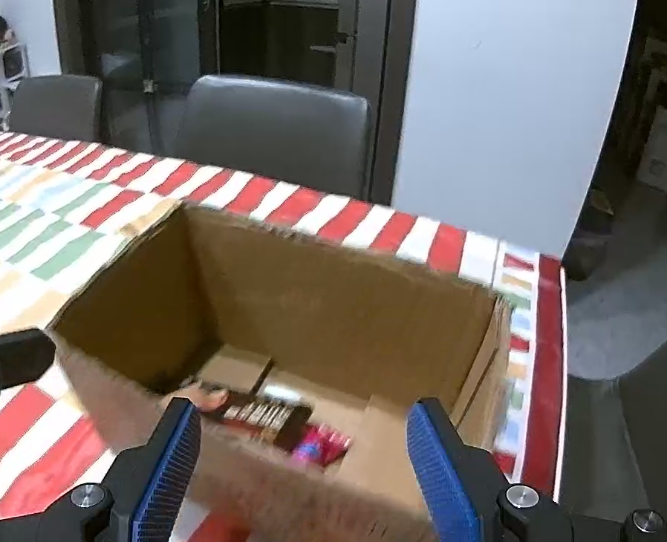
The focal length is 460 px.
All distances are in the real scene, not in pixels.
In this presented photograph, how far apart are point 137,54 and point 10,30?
32.28 inches

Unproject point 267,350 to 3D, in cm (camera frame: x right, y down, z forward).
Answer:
(-5.4, 6.5, 37.3)

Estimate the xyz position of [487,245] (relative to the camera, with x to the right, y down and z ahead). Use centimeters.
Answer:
(20.2, -3.4, 57.6)

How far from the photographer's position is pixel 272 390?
1.193ft

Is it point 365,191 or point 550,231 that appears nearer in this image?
point 365,191

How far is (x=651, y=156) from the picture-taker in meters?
2.64

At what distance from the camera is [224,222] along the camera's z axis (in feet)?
1.01

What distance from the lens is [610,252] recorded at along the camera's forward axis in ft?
6.46

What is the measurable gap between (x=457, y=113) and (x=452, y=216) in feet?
1.12

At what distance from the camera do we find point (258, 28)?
3.21 metres

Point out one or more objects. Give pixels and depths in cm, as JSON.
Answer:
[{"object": "pink packet", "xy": [316, 448], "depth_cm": 30.6}, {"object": "dark chocolate bar", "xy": [260, 414], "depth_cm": 30.5}]

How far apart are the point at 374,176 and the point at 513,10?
0.69 metres

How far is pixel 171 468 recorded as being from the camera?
0.09m

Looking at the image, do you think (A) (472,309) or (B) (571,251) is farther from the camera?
(B) (571,251)

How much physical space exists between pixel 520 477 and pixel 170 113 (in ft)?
6.17

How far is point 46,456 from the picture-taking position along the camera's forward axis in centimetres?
29.3

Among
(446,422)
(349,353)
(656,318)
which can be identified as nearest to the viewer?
(446,422)

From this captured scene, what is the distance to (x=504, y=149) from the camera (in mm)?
1236
